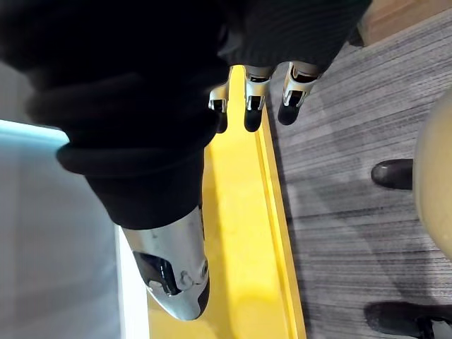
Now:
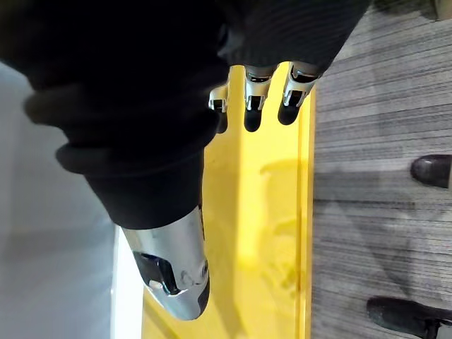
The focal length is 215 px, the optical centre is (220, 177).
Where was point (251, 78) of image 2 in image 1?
on the gripper
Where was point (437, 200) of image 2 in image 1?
[401, 201]
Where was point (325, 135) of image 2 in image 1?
[291, 157]
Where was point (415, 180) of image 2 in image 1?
[378, 186]
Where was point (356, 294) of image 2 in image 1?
[352, 303]
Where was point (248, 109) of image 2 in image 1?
on the gripper
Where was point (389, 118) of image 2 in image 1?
[342, 135]
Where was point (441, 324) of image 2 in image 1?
[433, 321]
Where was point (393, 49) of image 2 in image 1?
[333, 76]
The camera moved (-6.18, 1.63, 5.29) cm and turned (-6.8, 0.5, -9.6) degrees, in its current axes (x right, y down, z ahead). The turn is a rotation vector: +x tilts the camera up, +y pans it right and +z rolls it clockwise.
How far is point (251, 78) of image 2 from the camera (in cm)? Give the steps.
Match in image 1: it moves with the camera, so can't triangulate
Depth by eye ≈ 14.7 cm
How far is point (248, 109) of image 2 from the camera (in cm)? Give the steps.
Match in image 1: it moves with the camera, so can't triangulate
Depth by eye ≈ 18.0 cm
